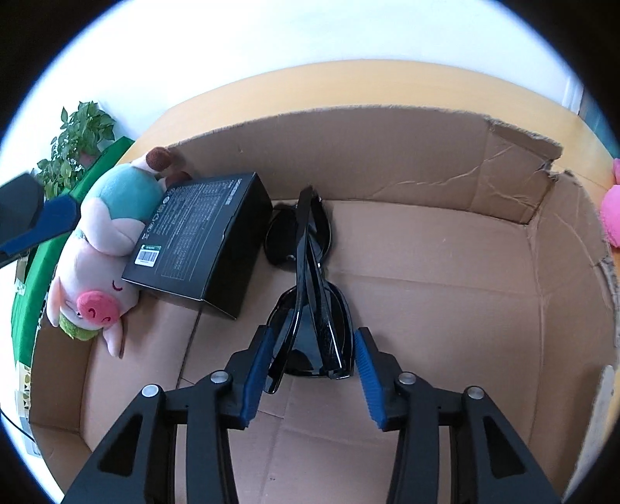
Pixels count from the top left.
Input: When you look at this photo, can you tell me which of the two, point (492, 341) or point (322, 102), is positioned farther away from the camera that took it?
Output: point (322, 102)
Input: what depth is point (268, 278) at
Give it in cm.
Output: 17.5
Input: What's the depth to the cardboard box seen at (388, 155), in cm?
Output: 15.5
